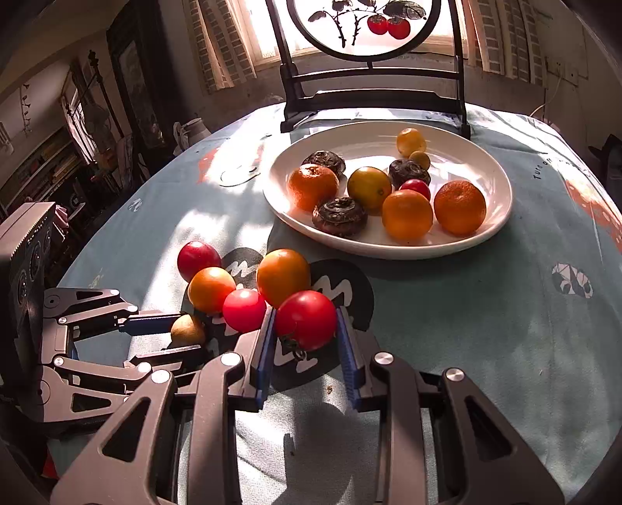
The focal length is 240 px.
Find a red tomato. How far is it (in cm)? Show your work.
Position in the image: (307, 316)
Edges: (281, 304), (333, 334)
Apparent span = sqrt((333 - 281)^2 + (334 - 304)^2) = 60 px
Actual span ≈ 2.9 cm
Depth = focal length * actual span / apparent span = 240 * 2.9 / 60 = 11.6 cm
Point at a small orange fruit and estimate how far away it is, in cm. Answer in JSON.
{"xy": [407, 211], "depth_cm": 15.5}
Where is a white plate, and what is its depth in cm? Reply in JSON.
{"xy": [368, 142], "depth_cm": 29.6}
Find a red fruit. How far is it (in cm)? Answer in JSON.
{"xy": [195, 256], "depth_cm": 18.3}
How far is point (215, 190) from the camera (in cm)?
31.3
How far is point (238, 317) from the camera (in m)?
0.146
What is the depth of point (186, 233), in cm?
25.7
